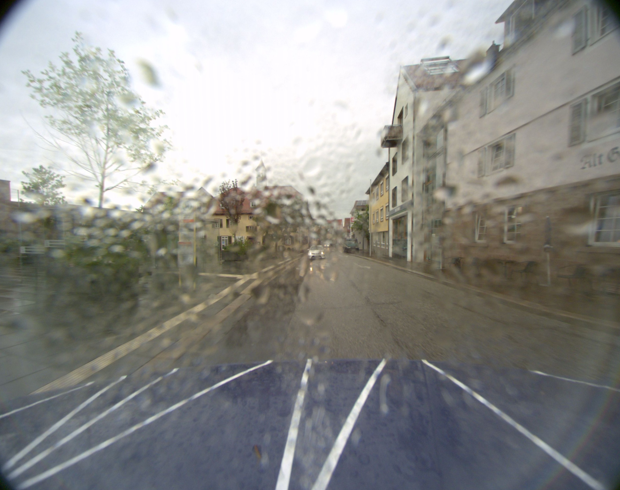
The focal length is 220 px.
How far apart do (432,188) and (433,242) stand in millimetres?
3692

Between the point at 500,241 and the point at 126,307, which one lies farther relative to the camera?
the point at 500,241

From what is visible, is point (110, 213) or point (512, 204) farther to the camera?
point (110, 213)

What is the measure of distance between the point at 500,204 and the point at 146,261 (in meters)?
12.6

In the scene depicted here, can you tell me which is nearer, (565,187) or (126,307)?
(126,307)

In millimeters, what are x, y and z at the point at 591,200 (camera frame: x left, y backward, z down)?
(-7764, -6128, -1211)

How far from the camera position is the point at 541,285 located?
7.22 meters

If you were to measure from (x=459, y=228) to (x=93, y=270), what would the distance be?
47.3 feet

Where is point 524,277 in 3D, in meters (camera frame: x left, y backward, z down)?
(-7.53, -7.79, 1.14)

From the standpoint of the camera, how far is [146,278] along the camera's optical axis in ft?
26.8

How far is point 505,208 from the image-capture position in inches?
337

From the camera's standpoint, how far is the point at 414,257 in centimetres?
1567

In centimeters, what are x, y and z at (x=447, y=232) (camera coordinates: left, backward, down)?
(-747, -1207, -68)

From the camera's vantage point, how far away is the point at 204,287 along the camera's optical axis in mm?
8078

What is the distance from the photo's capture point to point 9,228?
30613 mm

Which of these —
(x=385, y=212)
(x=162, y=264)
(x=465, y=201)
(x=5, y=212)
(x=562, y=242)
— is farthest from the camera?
(x=5, y=212)

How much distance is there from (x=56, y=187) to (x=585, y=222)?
93.4 feet

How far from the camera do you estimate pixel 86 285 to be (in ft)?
20.4

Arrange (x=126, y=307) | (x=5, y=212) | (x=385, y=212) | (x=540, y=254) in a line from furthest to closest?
(x=5, y=212)
(x=385, y=212)
(x=540, y=254)
(x=126, y=307)

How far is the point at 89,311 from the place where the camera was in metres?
5.44

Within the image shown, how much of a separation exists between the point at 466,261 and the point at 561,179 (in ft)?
15.8

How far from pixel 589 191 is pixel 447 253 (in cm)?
620

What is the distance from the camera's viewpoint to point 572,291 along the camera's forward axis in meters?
6.37
